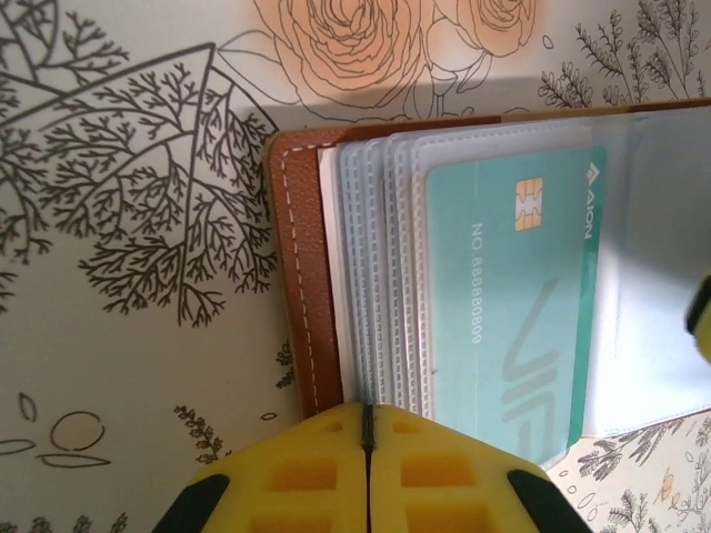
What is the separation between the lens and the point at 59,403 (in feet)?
0.227

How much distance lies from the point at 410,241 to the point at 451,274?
0.49 inches

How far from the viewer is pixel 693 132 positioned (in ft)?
0.403

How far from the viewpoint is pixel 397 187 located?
0.078 m

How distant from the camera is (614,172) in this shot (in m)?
0.108

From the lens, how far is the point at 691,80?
15.4 centimetres

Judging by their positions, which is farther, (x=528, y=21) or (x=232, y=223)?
(x=528, y=21)

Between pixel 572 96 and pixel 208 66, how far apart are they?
10.0 centimetres

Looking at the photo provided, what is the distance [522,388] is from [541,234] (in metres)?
0.039

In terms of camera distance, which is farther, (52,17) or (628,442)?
(628,442)

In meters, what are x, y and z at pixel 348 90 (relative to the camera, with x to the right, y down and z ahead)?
(-0.002, -0.035, 0.085)

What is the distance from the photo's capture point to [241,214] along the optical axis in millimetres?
79

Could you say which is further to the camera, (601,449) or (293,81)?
(601,449)

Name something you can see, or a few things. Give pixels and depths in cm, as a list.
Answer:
- reddish-brown leather card holder [298, 279]: 8.1 cm
- floral-printed table cover [134, 222]: 7.0 cm
- teal plastic credit card [500, 312]: 9.8 cm

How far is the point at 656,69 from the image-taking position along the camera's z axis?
14.1 cm

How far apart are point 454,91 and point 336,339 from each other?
0.062 metres

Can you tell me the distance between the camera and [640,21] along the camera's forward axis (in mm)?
132

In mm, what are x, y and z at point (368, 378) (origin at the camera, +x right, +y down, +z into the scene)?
(2, 23, 89)
